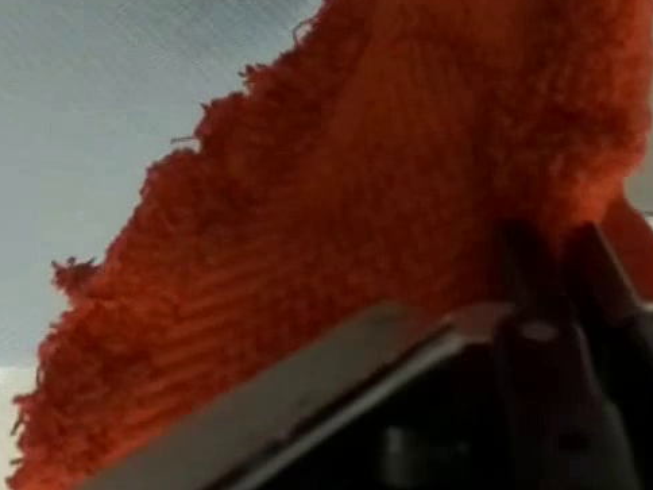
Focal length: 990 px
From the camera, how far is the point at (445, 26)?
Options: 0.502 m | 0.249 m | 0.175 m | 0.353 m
0.175 m
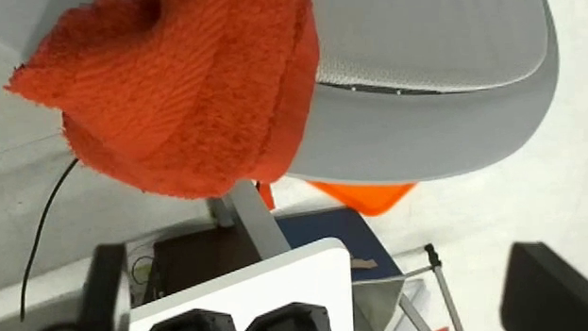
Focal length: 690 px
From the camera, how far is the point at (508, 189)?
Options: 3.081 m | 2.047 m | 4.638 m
2.047 m
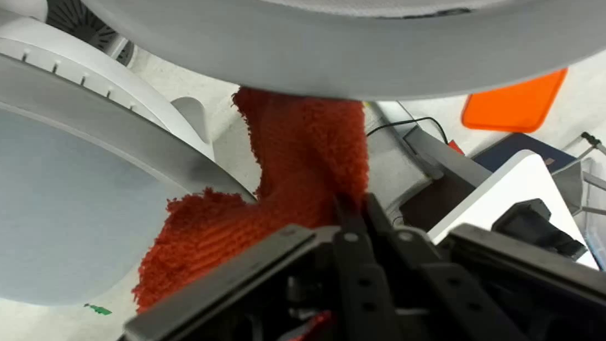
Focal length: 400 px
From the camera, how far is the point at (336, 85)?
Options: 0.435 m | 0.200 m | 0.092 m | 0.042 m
0.200 m
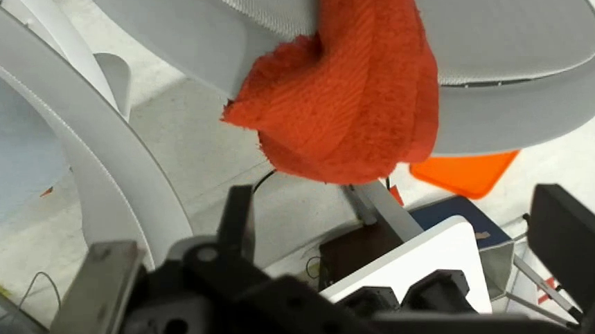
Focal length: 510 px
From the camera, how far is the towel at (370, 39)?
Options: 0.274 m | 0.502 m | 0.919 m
0.274 m
